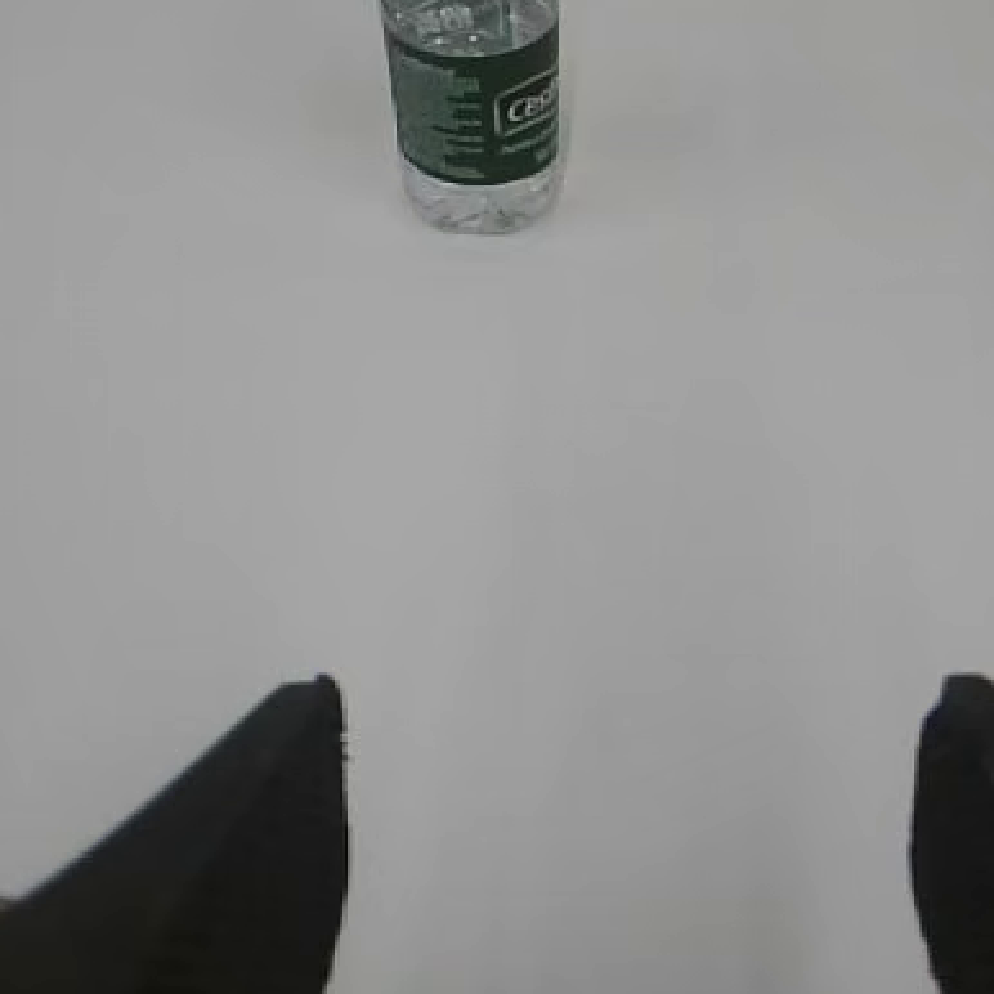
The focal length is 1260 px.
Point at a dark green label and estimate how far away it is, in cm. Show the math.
Pixel: (477, 117)
Edge pixels: (395, 105), (557, 105)
Apparent size = 557 - 395 = 162 px
Real size ≈ 5.6 cm
Depth = focal length * real size / apparent size = 1260 * 5.6 / 162 = 43.6 cm
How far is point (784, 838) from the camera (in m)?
0.338
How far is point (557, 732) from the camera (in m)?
0.354
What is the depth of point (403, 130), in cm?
44.8
